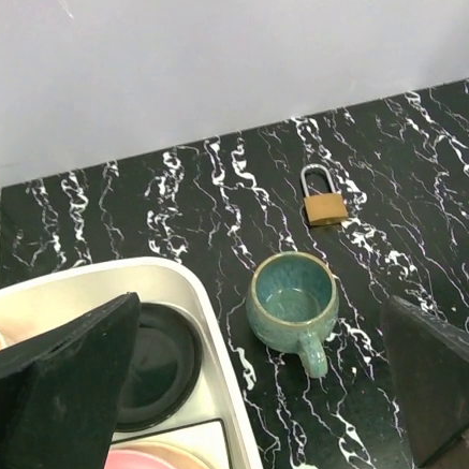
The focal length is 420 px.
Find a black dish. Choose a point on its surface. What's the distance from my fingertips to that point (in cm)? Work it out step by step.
Where the fingertips would meet: pixel (259, 306), depth ≈ 14.9 cm
Black dish: pixel (163, 371), depth ≈ 47.6 cm
Forward = object depth - fingertip depth = 47.6 - 14.9 = 32.7 cm
Right of the fingertips ≈ -11.3 cm
Down from the fingertips ≈ 11.7 cm
Distance = √(forward² + right² + down²) = √(32.7² + (-11.3)² + 11.7²) = 36.5 cm
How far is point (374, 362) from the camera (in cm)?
49.3
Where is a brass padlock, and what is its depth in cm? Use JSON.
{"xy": [325, 209], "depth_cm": 60.2}
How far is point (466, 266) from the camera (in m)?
0.563
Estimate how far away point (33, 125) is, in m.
0.593
